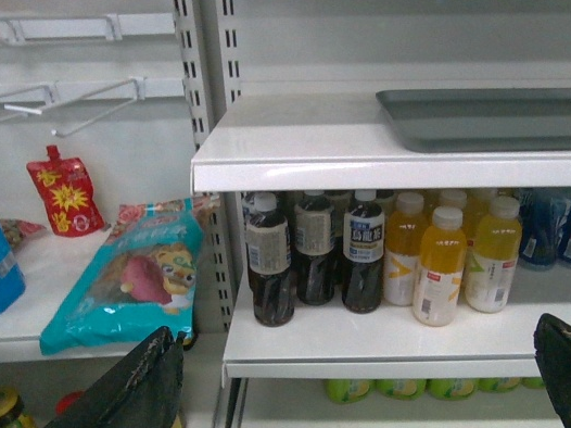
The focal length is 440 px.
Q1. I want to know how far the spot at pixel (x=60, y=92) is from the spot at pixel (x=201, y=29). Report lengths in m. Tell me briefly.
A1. Close to 0.267 m.

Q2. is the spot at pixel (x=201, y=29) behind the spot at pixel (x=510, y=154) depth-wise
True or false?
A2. True

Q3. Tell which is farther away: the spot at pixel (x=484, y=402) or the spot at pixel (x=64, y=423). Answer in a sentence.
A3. The spot at pixel (x=484, y=402) is the farther one.

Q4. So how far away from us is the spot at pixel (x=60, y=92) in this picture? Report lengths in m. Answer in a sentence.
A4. That's 0.793 m.

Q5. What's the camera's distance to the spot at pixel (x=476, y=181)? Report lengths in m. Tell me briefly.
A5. Roughly 0.468 m from the viewpoint.

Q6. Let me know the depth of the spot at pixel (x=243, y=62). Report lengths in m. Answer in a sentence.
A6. It's roughly 0.778 m from the lens.

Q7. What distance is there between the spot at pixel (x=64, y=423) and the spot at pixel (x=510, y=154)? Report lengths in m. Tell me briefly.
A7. Straight line: 0.499 m.

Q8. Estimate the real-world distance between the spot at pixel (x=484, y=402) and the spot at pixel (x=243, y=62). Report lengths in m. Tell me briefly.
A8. Around 0.789 m, point to point.

